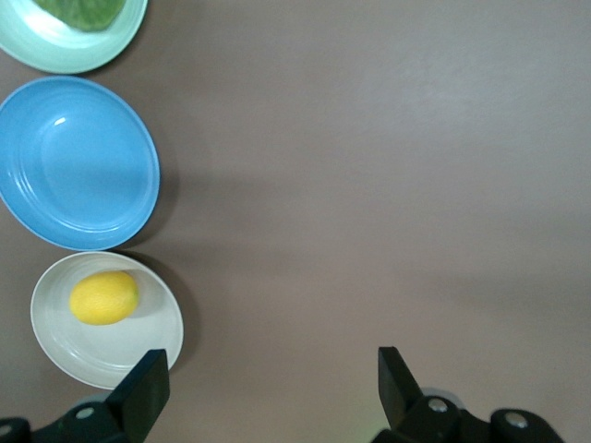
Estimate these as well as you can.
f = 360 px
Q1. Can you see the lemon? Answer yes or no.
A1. yes

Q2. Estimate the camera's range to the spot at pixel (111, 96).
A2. 0.385 metres

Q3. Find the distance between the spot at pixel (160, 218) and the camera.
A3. 0.441 metres

